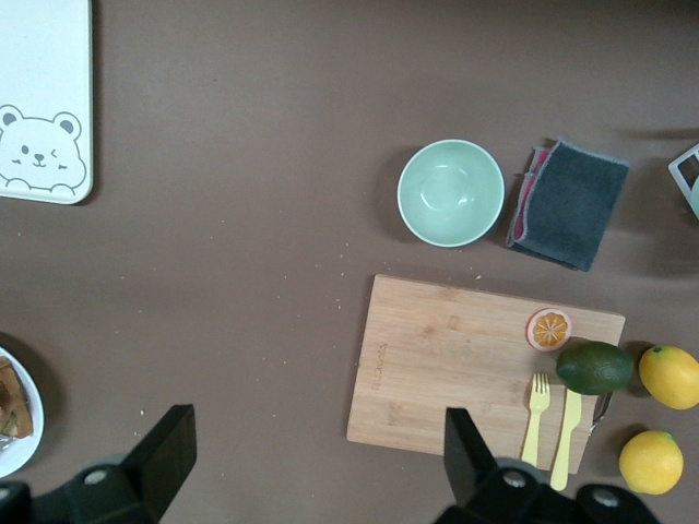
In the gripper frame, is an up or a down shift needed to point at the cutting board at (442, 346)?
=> down
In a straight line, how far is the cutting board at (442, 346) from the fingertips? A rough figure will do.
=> 41 cm
